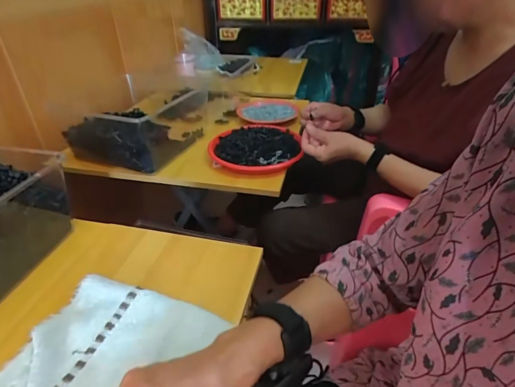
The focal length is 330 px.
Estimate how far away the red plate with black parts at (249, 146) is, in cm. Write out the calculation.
Endpoints: (208, 153), (303, 153)
Real span ~ 23.9 cm
Span in pixels = 303 - 208 = 95 px
Distance = focal length * real span / span in pixels = 330 * 23.9 / 95 = 83.0 cm
